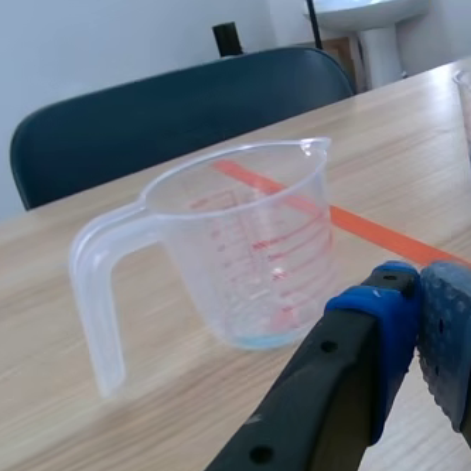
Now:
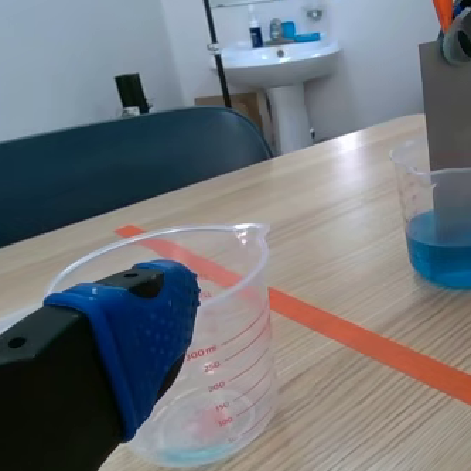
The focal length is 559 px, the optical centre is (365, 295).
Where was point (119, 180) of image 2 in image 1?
[213, 119]
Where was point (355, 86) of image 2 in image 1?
[449, 25]
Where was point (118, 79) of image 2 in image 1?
[215, 29]
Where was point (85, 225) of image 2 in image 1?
[183, 160]
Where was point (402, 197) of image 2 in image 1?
[467, 119]
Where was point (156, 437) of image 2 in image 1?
[233, 325]
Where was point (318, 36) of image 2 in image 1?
out of view
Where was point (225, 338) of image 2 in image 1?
[288, 233]
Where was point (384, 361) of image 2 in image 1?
hidden
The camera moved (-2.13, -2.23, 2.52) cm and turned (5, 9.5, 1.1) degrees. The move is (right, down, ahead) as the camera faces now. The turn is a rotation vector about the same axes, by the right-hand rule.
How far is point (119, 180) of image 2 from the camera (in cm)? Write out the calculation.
In image 1: (213, 119)
Lens distortion: small
Corrected for the turn = (213, 119) rotated by (-5, -9.5, -1.1) degrees = (110, 166)
Parallax in y = 166 - 180 = -14 px
Pixels from centre = 166 - 295 = -129 px
Depth = (focal length * move down - pixels from centre * move ahead) / parallax = (559 * (-2.23) - (-129) * 2.52) / (-14) = (-1246.57 - (-325.08)) / (-14) = -921.49 / (-14) = 65.8 cm
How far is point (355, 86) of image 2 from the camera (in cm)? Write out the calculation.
In image 1: (449, 25)
Lens distortion: small
Corrected for the turn = (449, 25) rotated by (-5, -9.5, -1.1) degrees = (350, 85)
Parallax in x = 350 - 355 = -5 px, too small to triangulate
Depth by eye: about 267.2 cm
